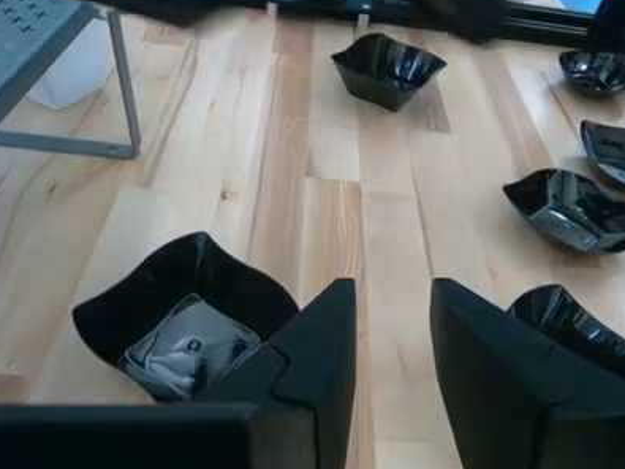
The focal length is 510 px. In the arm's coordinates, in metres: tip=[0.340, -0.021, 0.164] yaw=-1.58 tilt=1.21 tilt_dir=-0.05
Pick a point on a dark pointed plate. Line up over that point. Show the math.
Dark pointed plate: pixel (576, 213)
Spot straight below the gripper: below the image
Offset right in the image: about 0.169 m
Offset up in the image: about 0.214 m
Image right, in the arm's axes = (cos(yaw), sin(yaw)) = (cos(-1.58), sin(-1.58)) = (-0.009, -1.000)
Image up, in the arm's axes = (-sin(yaw), cos(yaw)) = (1.000, -0.009)
Move = offset right * image right + offset up * image up = 0.169 * (-0.009, -1.000) + 0.214 * (1.000, -0.009) = (0.212, -0.171) m
Goal = tip + move = (0.340, -0.021) + (0.212, -0.171) = (0.552, -0.192) m
Distance to move = sqrt(0.212^2 + (-0.171)^2) = 0.272 m
Lined up already (within 0.02 m)? 0.272 >= 0.02, so no
